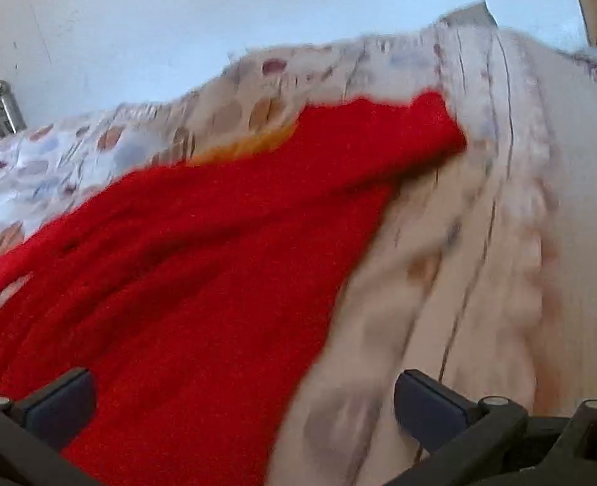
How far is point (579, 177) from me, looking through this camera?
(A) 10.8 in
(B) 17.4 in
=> A
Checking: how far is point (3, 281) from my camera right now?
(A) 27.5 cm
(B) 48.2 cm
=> B
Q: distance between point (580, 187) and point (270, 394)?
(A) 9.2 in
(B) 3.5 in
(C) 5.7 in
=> A
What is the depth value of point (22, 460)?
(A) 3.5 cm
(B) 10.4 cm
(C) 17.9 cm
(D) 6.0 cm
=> D
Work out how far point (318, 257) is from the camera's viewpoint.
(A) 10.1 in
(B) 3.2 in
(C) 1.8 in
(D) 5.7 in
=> A
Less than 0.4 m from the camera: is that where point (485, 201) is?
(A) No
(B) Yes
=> B
